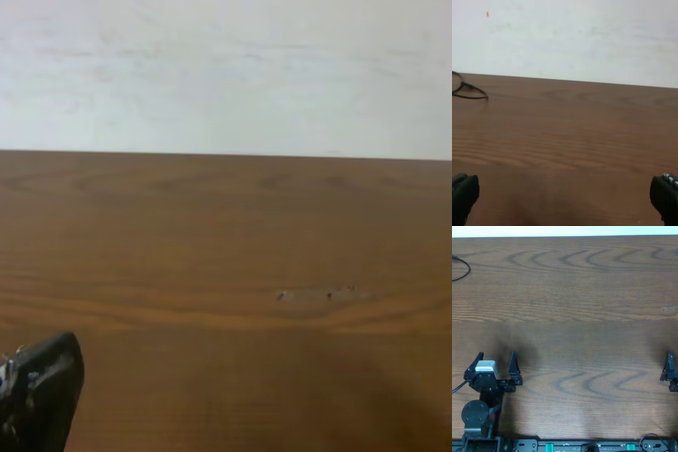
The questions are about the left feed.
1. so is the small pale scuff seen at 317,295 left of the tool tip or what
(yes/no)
no
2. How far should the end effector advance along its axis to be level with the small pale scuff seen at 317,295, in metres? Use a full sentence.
Moving straight along its axis, the tool tip reaches the level of the small pale scuff seen at 317,295 after 0.227 m.
